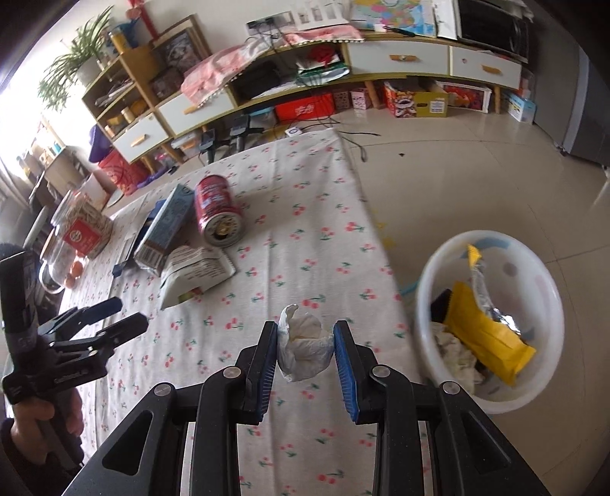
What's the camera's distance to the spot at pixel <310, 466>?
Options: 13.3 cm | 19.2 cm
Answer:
13.3 cm
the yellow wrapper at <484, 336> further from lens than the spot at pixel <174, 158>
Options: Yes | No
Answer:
No
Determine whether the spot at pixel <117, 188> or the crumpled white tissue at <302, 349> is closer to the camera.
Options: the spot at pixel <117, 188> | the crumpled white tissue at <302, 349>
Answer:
the crumpled white tissue at <302, 349>
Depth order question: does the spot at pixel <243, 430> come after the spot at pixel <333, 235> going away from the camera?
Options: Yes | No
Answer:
No
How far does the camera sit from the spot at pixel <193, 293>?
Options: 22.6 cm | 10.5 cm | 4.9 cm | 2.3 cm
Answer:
22.6 cm
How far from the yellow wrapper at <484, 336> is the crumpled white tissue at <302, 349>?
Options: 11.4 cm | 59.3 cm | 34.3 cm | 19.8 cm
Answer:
19.8 cm
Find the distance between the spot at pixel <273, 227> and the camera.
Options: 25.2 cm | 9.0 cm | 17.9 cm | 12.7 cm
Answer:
25.2 cm
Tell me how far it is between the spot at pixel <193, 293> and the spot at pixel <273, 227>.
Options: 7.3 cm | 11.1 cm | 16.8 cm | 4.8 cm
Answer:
11.1 cm
